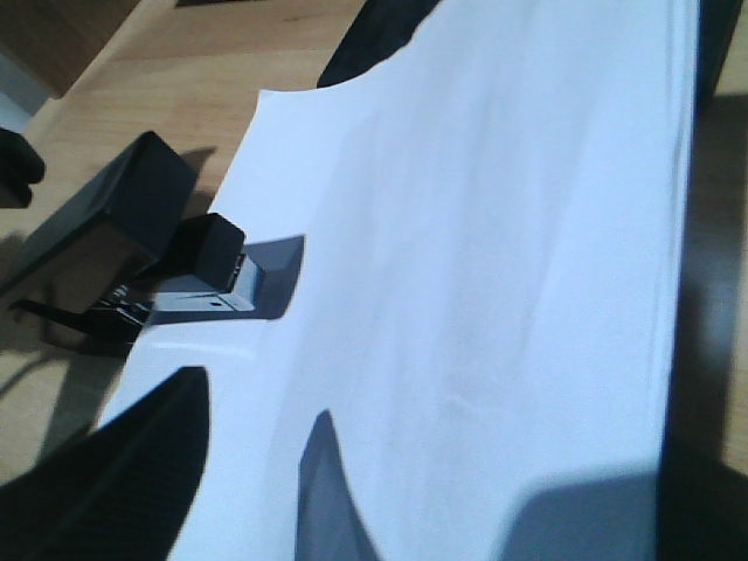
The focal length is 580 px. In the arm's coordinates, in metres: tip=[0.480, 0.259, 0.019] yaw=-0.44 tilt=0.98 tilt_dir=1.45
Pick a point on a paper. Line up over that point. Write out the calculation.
Paper: at (484, 189)
Going straight down, the gripper lands at: (425, 438)
Gap right in the picture ≈ 0.023 m
Gap up in the picture ≈ 0.066 m
Picture right, in the arm's axes = (cos(yaw), sin(yaw)) = (cos(-0.44), sin(-0.44)) = (0.905, -0.426)
Picture up, in the arm's axes = (-sin(yaw), cos(yaw)) = (0.426, 0.905)
Move = gap right × picture right + gap up × picture up = 0.023 × (0.905, -0.426) + 0.066 × (0.426, 0.905) = (0.049, 0.050) m
New position = tip + move = (0.480, 0.259) + (0.049, 0.050) = (0.529, 0.309) m
Length of the move = √(0.049² + 0.050²) = 0.070 m
Lined up to begin with (within 0.02 m)? 0.070 ≥ 0.02, so no
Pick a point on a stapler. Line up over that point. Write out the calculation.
Stapler: at (115, 263)
Going straight down, the gripper lands at: (425, 438)
Gap right in the picture ≈ -0.082 m
Gap up in the picture ≈ 0.051 m
Picture right, in the arm's axes = (cos(yaw), sin(yaw)) = (cos(-0.44), sin(-0.44)) = (0.905, -0.426)
Picture up, in the arm's axes = (-sin(yaw), cos(yaw)) = (0.426, 0.905)
Move = gap right × picture right + gap up × picture up = -0.082 × (0.905, -0.426) + 0.051 × (0.426, 0.905) = (-0.052, 0.081) m
New position = tip + move = (0.480, 0.259) + (-0.052, 0.081) = (0.428, 0.340) m
Length of the move = √((-0.052)² + 0.081²) = 0.096 m
Lined up to begin with (within 0.02 m)? 0.096 ≥ 0.02, so no
